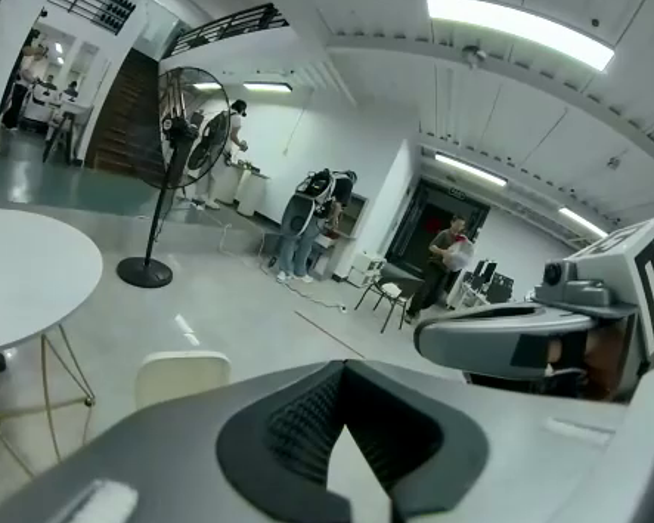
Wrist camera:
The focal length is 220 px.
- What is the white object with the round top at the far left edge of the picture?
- A table.
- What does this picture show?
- A wide, tilted view of a bright white workspace with a few people standing around, a standing fan, a round white table and grey robotic equipment in the foreground.
- Which one is closer to the lens, the surface at (276, 228) or the surface at (343, 331), in this image? Return JSON.
- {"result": "surface at (343, 331)"}
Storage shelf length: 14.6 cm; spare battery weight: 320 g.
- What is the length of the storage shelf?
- The storage shelf is 14.6 cm long.
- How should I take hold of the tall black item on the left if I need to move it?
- By its pole, with the fan switched off.
- The surface at (492, 154) is how far from the camera? Answer in meters. Return JSON.
- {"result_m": 2.7}
- What's the depth to the surface at (428, 147)? Answer in meters. Return JSON.
- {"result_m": 3.2}
- Guess how far the point near (182, 377) is from the lens. Answer in meters. Return JSON.
- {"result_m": 0.3}
